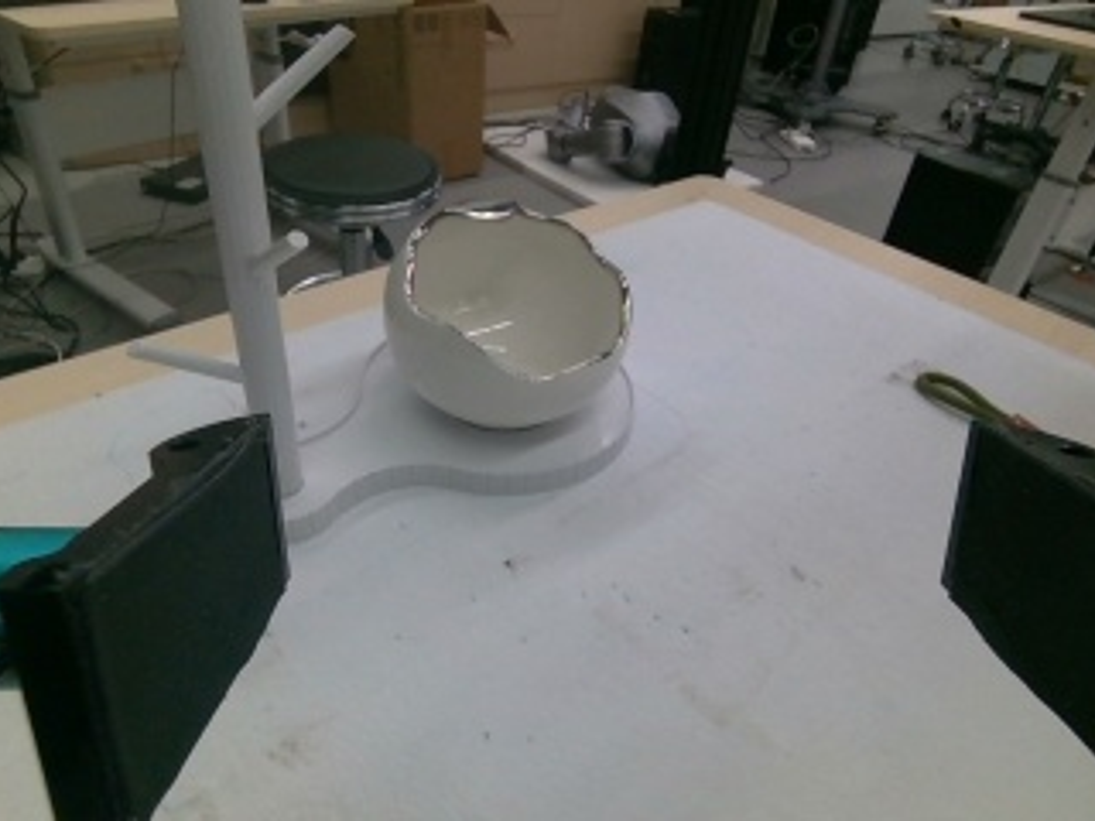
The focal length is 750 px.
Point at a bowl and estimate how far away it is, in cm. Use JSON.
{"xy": [508, 299], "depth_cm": 45.3}
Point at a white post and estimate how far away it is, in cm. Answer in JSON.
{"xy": [217, 46], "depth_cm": 24.5}
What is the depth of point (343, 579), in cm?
35.0
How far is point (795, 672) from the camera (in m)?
0.33
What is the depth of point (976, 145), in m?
3.16
